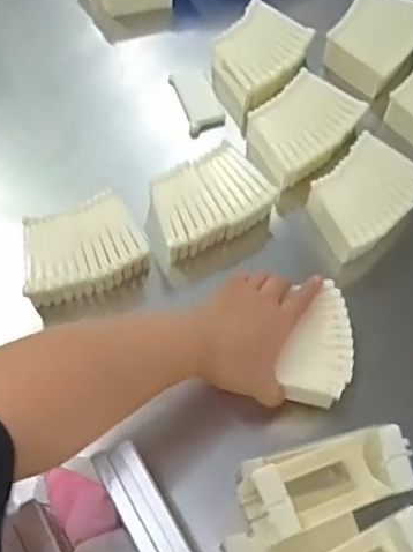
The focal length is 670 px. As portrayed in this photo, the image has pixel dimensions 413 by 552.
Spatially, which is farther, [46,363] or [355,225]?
[355,225]

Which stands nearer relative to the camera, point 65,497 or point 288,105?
point 65,497

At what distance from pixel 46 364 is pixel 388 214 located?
385 millimetres

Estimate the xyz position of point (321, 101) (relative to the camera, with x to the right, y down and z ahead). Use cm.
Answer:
(11.4, -17.3, 69.4)

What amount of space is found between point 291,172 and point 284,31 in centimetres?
17.0

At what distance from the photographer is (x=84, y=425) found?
383mm

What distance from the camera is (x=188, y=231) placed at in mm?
614

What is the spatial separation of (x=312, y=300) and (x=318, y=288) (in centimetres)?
1.7

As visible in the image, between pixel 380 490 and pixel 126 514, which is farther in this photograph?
pixel 380 490

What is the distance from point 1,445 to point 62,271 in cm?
28.4

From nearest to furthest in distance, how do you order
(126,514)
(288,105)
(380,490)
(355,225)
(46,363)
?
(46,363) → (126,514) → (380,490) → (355,225) → (288,105)

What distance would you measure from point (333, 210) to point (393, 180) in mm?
68

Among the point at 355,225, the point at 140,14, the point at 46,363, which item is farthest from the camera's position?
the point at 140,14

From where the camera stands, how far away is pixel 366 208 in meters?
0.637

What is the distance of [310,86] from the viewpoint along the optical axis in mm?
702

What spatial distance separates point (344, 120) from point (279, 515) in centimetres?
40.8

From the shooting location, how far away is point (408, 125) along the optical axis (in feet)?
2.319

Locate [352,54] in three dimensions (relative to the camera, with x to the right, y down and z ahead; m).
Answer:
(0.153, -0.230, 0.737)

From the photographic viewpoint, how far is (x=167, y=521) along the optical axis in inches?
16.15

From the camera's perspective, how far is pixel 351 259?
65.0 cm

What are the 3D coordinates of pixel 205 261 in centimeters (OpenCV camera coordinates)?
(-0.1, -1.3, 66.4)

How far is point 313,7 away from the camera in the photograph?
3.308 feet

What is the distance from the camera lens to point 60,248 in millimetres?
606
